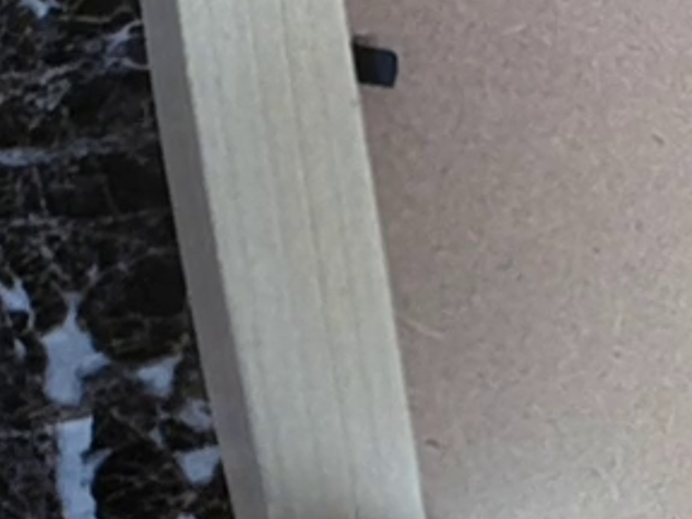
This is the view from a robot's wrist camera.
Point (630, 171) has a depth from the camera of 11 centimetres.
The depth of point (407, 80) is 10 centimetres.
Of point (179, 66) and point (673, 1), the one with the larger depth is point (673, 1).
